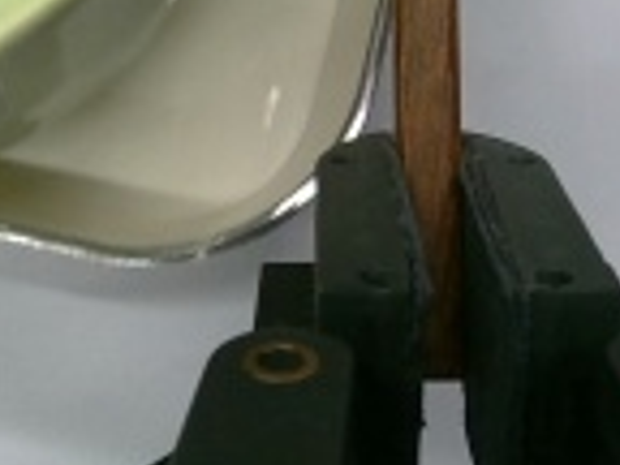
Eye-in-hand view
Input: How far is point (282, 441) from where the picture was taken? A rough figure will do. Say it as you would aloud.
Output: Six centimetres
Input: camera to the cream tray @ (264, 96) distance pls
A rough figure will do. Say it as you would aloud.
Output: Fourteen centimetres
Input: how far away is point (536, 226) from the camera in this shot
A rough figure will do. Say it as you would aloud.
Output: Eight centimetres
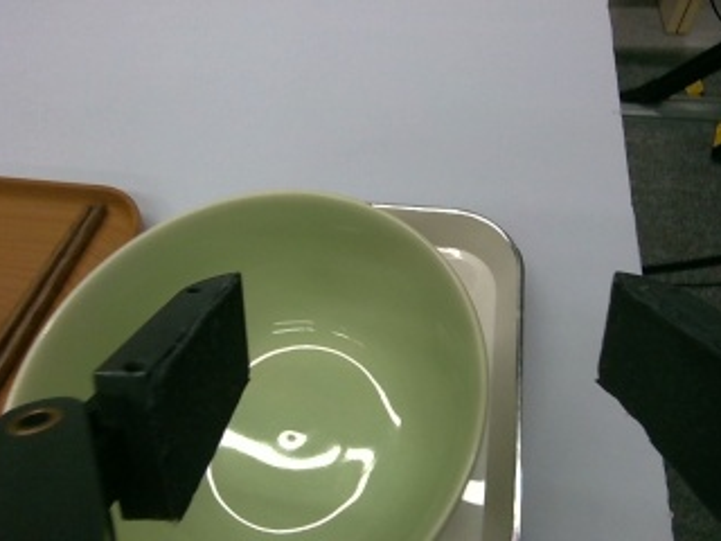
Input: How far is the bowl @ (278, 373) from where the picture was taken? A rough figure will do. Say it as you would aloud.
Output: Eighteen centimetres
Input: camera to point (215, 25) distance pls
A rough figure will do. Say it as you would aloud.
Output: Thirty-six centimetres
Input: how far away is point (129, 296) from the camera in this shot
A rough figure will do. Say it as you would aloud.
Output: Fifteen centimetres
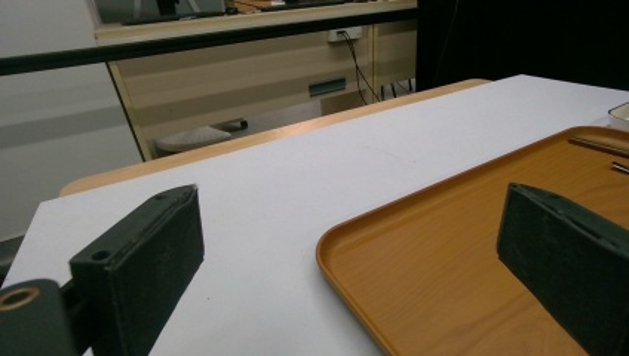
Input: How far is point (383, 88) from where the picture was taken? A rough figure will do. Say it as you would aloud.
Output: One hundred sixty-nine centimetres
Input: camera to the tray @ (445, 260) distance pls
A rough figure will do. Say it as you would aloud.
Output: Twenty-two centimetres
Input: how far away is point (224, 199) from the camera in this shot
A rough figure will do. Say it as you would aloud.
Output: Thirty-two centimetres
